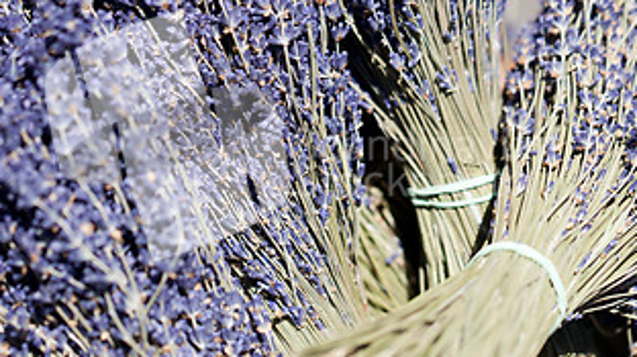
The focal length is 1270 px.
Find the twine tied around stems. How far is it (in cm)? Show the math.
Pixel: (537, 262)
Endpoints: (497, 241), (568, 309)
Size in pixels = √((568 - 497)² + (309 - 241)²) = 98 px
Actual size ≈ 4.3 cm
Distance from the camera = focal length × actual size / size in pixels = 1270 × 4.3 / 98 = 55.7 cm
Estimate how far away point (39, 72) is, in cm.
51.9
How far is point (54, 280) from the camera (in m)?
0.514
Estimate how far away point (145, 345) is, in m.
0.516
